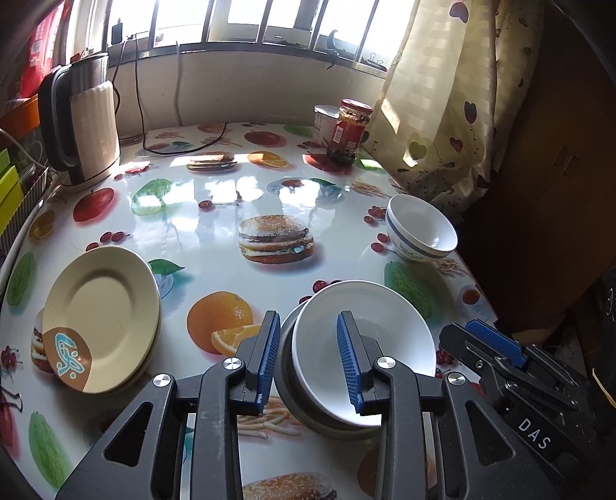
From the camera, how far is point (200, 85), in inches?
16.9 inches

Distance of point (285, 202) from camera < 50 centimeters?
yep

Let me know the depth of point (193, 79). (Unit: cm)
41.1 centimeters

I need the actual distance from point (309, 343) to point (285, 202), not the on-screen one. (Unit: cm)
23.9 centimeters

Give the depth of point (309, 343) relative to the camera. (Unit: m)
0.148 meters

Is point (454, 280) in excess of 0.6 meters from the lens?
nope

